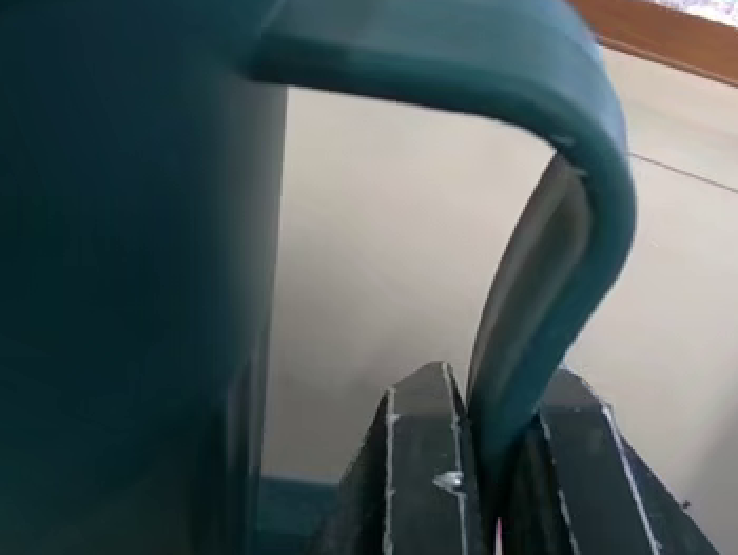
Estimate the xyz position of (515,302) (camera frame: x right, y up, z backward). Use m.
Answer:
(0.013, -0.002, -0.072)

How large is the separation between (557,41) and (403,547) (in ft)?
0.134

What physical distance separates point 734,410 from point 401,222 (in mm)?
72

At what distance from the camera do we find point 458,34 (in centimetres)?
6.2

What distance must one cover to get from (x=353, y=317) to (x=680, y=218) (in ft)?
0.280

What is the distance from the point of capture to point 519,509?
0.072m

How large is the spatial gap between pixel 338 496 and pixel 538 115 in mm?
35

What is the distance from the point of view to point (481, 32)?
0.206 ft

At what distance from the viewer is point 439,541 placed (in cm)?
6.3

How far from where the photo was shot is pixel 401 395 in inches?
3.02

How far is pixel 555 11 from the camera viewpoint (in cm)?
6.9

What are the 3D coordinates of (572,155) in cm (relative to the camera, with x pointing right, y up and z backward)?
(1.5, 0.9, -6.2)

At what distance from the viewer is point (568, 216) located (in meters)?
0.066

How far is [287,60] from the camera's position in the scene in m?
0.062

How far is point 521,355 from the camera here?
0.236 ft

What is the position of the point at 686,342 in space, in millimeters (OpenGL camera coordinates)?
(62, -13, -160)

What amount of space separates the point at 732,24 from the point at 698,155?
0.051m
